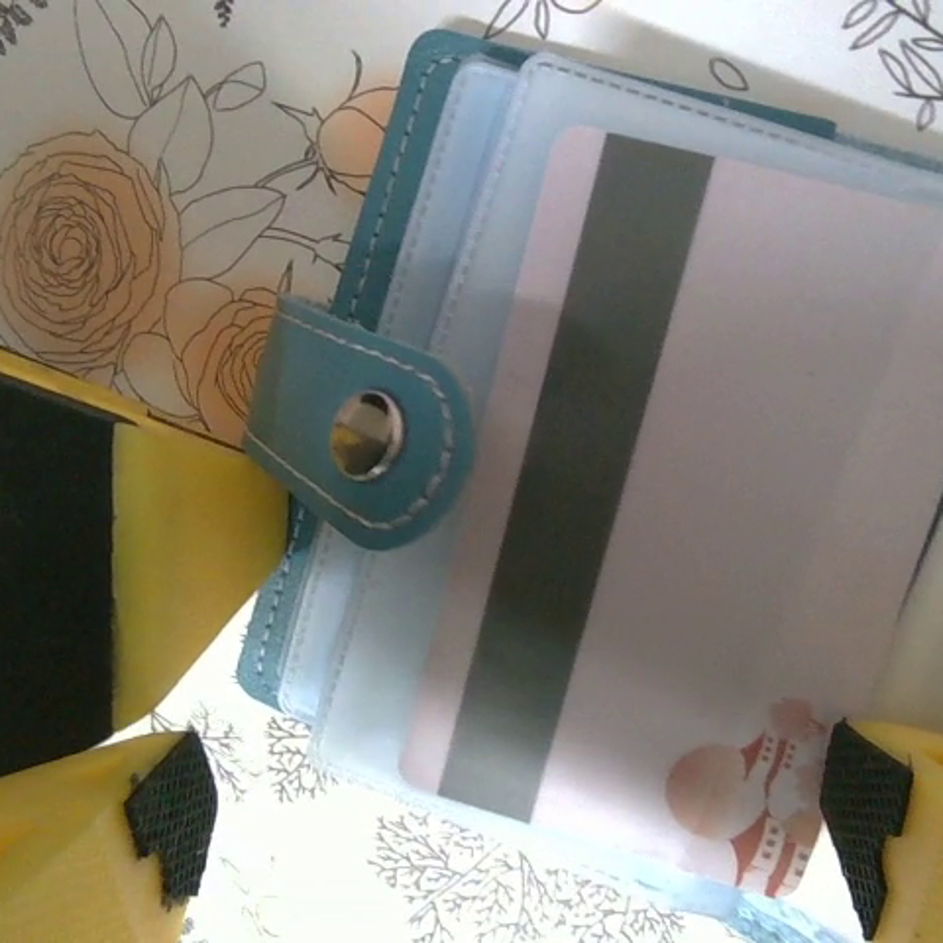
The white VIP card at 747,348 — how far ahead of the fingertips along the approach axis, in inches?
0.6 in

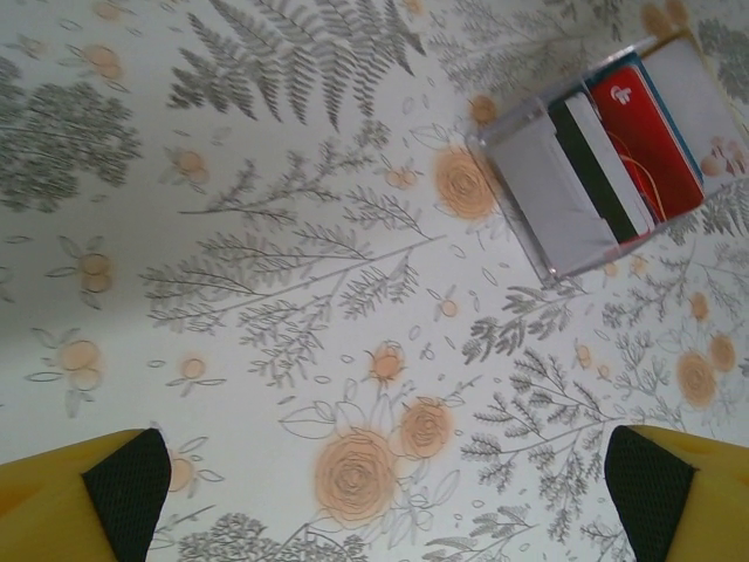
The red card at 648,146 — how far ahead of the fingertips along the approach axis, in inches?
7.5 in

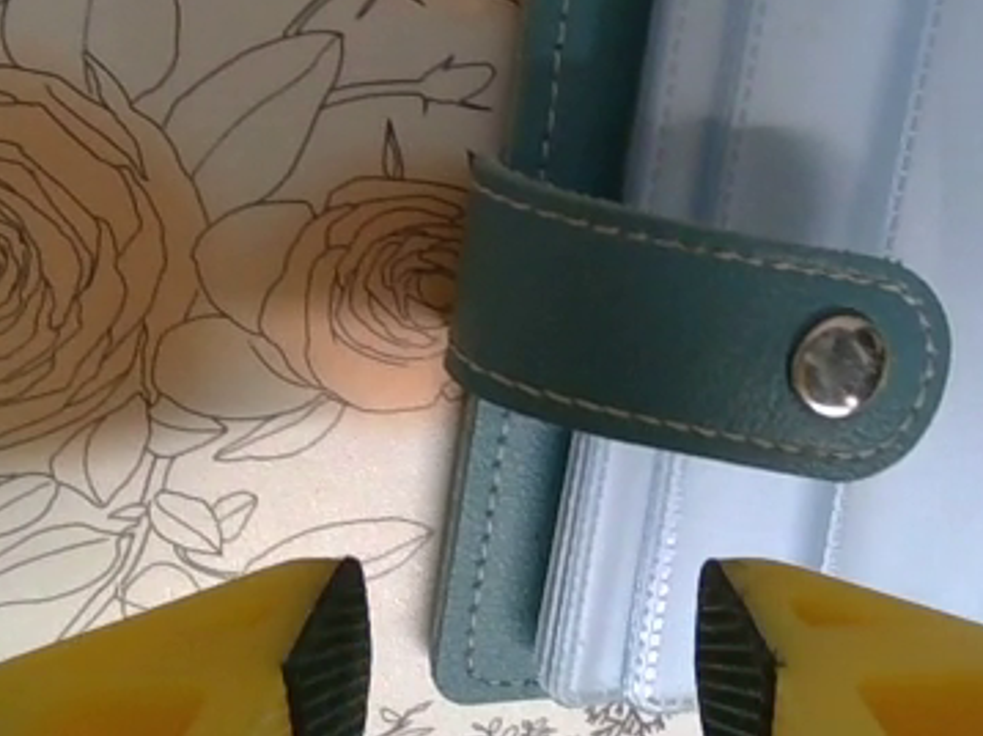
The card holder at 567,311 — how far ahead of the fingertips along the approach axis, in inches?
0.6 in

